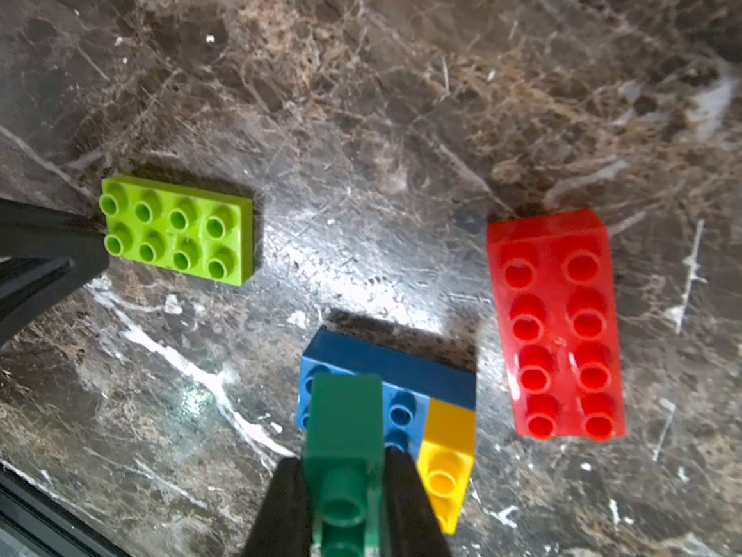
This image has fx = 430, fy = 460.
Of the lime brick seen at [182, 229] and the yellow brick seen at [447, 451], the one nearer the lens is the yellow brick.
